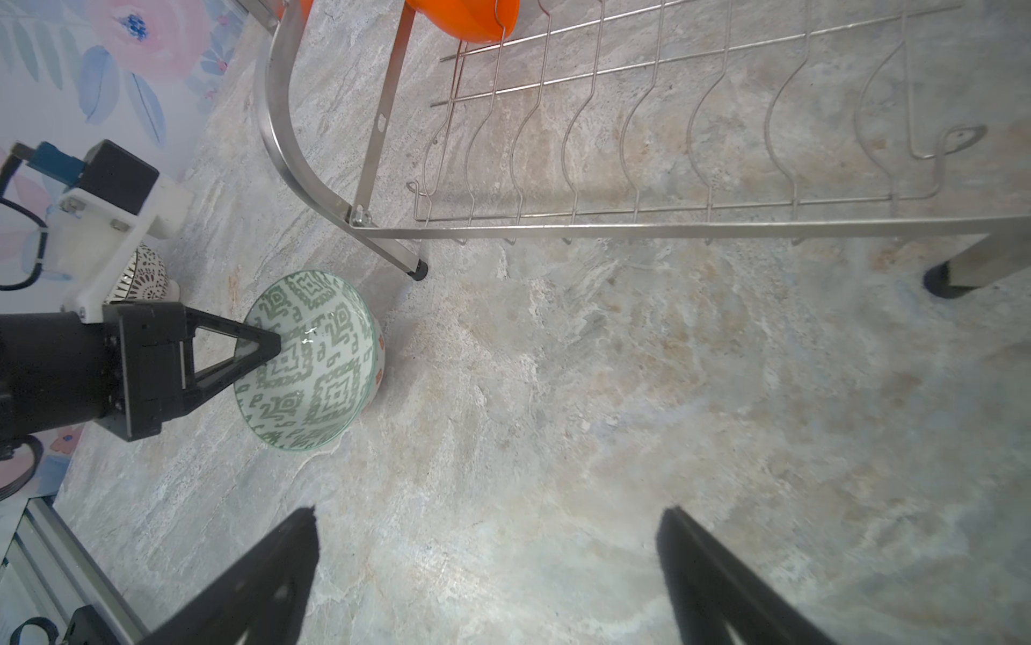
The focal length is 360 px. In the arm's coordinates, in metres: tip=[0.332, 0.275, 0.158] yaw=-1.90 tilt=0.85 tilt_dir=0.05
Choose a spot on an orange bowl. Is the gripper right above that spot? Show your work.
Orange bowl: pixel (474, 28)
Spot straight below the gripper: (575, 478)
Offset right in the image: about -0.031 m
Offset up in the image: about 0.263 m
Image right, in the arm's axes = (cos(yaw), sin(yaw)) = (cos(-1.90), sin(-1.90)) = (-0.323, -0.946)
Image up, in the arm's axes = (-sin(yaw), cos(yaw)) = (0.946, -0.323)
Move = offset right * image right + offset up * image up = -0.031 * (-0.323, -0.946) + 0.263 * (0.946, -0.323) = (0.259, -0.056) m
New position = tip + move = (0.332, 0.275) + (0.259, -0.056) = (0.591, 0.219) m
Length of the move = sqrt(0.259^2 + (-0.056)^2) = 0.265 m
Lined up (within 0.02 m)? 0.265 >= 0.02, so no
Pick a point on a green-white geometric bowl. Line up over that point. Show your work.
Green-white geometric bowl: pixel (302, 397)
Spot straight below the gripper: (575, 478)
Offset right in the image: about -0.200 m
Offset up in the image: about 0.052 m
Image right, in the arm's axes = (cos(yaw), sin(yaw)) = (cos(-1.90), sin(-1.90)) = (-0.323, -0.946)
Image up, in the arm's axes = (-sin(yaw), cos(yaw)) = (0.946, -0.323)
Move = offset right * image right + offset up * image up = -0.200 * (-0.323, -0.946) + 0.052 * (0.946, -0.323) = (0.114, 0.172) m
New position = tip + move = (0.332, 0.275) + (0.114, 0.172) = (0.446, 0.447) m
Length of the move = sqrt(0.114^2 + 0.172^2) = 0.206 m
Already lined up (within 0.02 m)? 0.206 >= 0.02, so no
